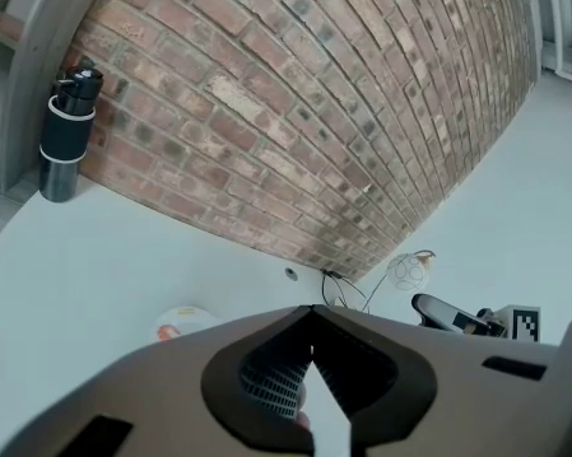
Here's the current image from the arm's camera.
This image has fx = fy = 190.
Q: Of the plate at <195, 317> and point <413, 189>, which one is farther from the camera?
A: point <413, 189>
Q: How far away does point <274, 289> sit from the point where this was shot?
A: 584 millimetres
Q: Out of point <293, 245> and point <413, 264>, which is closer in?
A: point <413, 264>
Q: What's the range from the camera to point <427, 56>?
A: 337 millimetres
